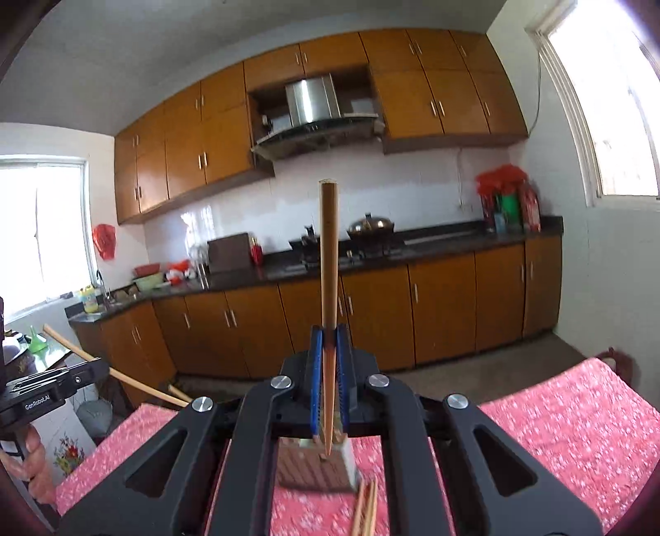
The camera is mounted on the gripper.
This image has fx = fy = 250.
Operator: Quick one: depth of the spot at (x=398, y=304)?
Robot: It's about 1.4 m away.
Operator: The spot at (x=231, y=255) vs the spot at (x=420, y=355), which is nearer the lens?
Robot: The spot at (x=420, y=355) is closer to the camera.
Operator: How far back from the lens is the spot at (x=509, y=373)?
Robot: Maybe 1.2 m.
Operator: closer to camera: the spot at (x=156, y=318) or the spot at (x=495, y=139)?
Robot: Closer: the spot at (x=495, y=139)
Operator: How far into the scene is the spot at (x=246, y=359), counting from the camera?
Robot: Roughly 1.7 m.
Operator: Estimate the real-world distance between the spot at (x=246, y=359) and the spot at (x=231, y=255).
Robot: About 0.9 m.
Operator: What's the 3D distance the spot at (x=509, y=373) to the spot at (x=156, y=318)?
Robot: Looks like 2.6 m.
